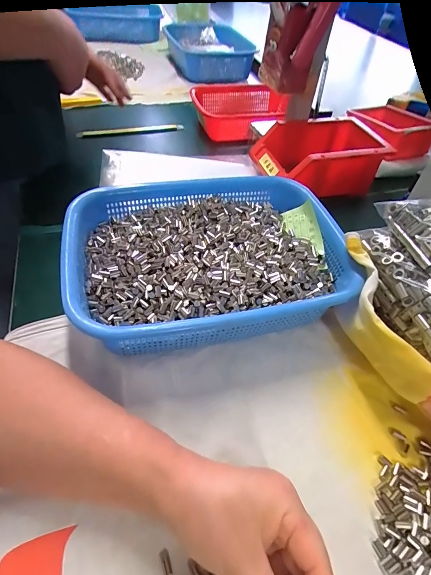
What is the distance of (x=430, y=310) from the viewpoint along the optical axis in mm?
274

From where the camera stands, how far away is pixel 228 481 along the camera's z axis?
0.208 m

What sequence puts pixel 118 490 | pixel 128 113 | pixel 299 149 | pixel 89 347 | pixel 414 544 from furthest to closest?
pixel 128 113
pixel 299 149
pixel 89 347
pixel 414 544
pixel 118 490

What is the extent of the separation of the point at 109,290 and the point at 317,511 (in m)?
0.258

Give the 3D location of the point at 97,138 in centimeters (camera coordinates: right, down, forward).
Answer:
(-22.4, -28.3, 63.5)

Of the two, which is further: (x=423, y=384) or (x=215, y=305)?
(x=215, y=305)

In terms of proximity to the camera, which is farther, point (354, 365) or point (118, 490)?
point (354, 365)

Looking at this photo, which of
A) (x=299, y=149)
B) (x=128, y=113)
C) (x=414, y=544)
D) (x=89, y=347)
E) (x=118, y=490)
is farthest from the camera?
(x=128, y=113)

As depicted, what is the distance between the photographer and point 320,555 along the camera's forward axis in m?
0.187

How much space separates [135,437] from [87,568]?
0.300 ft

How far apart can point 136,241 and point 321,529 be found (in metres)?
0.306

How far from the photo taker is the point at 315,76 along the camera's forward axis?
0.493 metres

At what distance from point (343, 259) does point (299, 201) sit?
0.107 meters

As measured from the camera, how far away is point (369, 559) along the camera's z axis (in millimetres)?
242

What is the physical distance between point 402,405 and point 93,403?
0.276 meters

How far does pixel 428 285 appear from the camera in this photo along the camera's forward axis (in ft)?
0.914

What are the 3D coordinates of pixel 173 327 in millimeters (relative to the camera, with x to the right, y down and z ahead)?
(-34, 32, 270)

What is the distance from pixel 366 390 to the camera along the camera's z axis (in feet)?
1.061

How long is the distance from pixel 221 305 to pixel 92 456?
0.536 feet

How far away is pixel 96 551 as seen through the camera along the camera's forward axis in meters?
0.231

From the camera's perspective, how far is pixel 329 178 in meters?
0.487

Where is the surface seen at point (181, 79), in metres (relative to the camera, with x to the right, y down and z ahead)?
(-0.088, -0.537, 0.866)
